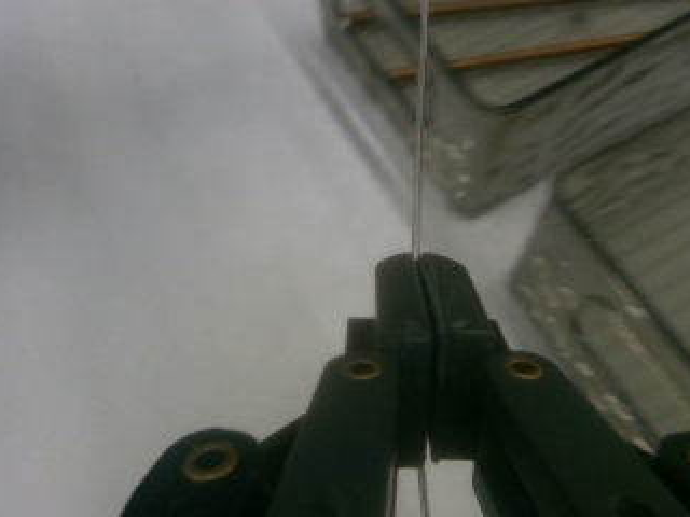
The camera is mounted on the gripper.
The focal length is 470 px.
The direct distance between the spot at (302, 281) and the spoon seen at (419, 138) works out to 8.4 cm.
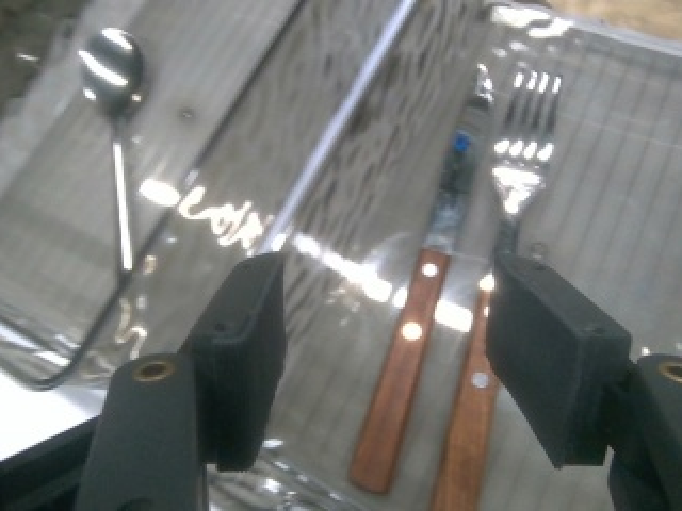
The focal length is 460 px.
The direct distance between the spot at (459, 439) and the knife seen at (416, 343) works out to 4.0 cm.
